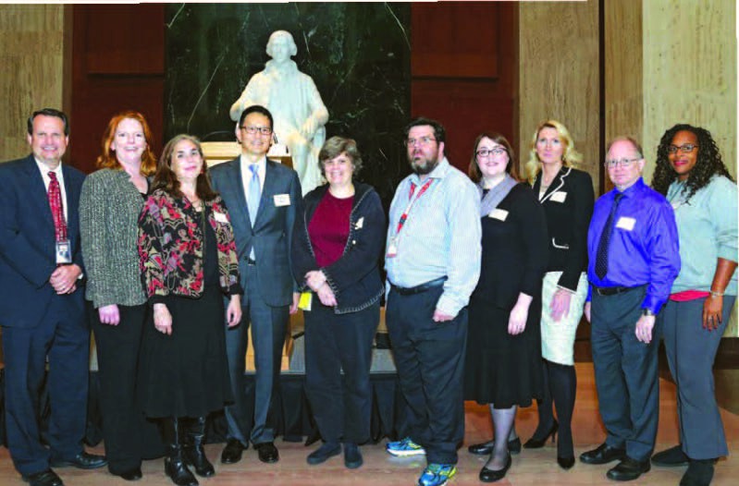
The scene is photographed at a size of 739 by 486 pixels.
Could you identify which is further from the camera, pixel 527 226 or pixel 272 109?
pixel 272 109

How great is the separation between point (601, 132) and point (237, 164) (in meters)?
4.81

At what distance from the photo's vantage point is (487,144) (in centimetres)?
295

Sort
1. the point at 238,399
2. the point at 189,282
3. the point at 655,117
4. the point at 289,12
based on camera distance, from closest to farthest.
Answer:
the point at 189,282 < the point at 238,399 < the point at 655,117 < the point at 289,12

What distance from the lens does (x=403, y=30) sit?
718 cm

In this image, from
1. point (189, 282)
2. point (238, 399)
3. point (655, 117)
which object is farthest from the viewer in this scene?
point (655, 117)

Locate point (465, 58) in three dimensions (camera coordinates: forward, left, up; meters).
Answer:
(9.12, -1.30, 2.49)

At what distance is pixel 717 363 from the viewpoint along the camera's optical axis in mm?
5586

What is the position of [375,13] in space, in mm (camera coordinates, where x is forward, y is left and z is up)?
(7191, -69, 2442)

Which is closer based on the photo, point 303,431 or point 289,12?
point 303,431

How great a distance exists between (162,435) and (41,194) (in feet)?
4.13

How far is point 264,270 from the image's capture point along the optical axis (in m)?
3.22

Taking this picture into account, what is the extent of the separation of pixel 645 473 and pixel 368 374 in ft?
4.45

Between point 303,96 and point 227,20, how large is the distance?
70.1 inches

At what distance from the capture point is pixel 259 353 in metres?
3.29

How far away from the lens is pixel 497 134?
2.96 metres

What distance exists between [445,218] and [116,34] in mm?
7511

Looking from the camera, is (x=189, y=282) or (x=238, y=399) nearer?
(x=189, y=282)

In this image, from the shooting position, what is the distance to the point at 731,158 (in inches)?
208

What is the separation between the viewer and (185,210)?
278cm

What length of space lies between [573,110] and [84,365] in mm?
5562

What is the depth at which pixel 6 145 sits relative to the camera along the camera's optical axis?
657 cm

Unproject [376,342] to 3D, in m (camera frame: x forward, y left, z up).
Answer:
(4.01, -0.04, -0.59)
